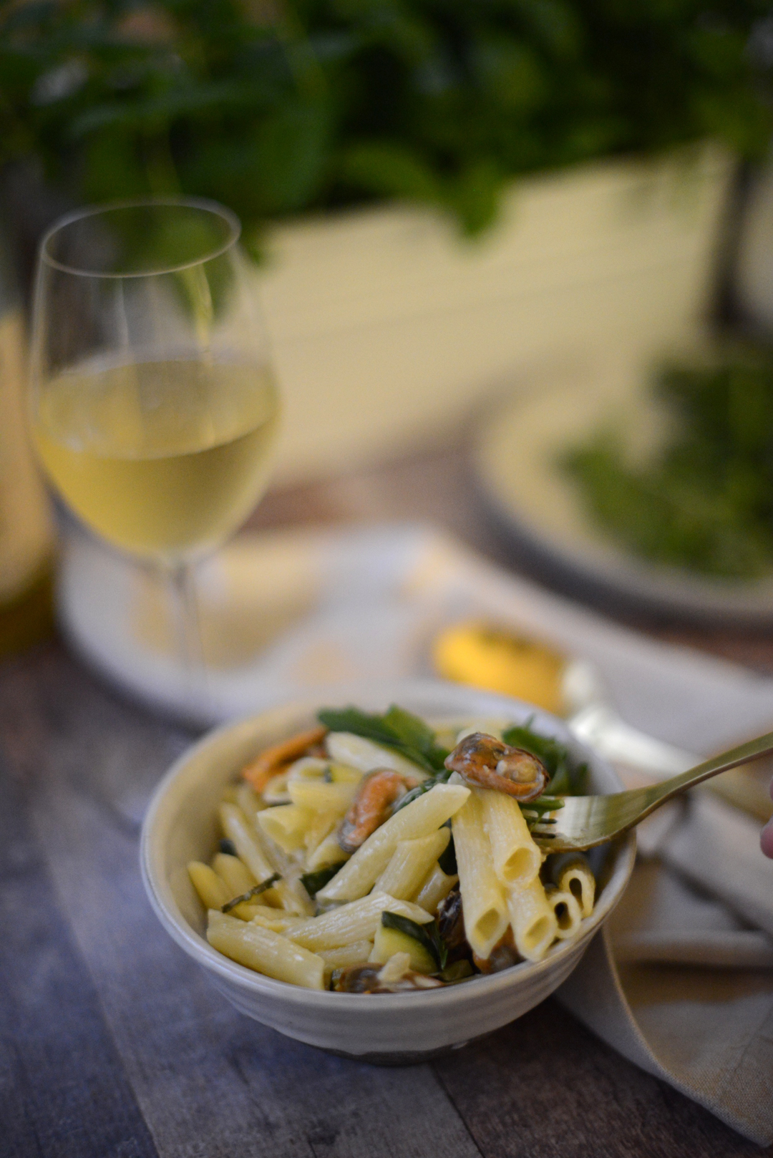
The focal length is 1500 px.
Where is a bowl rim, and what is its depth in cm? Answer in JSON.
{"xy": [328, 995], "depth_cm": 41.5}
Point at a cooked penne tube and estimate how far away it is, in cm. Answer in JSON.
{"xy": [477, 879], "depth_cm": 43.5}
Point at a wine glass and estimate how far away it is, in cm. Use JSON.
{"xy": [152, 386], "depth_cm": 58.2}
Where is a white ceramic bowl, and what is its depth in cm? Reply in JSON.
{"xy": [353, 1011], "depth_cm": 41.3}
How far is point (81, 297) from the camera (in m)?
0.56
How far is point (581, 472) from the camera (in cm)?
79.9
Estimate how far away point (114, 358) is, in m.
0.59
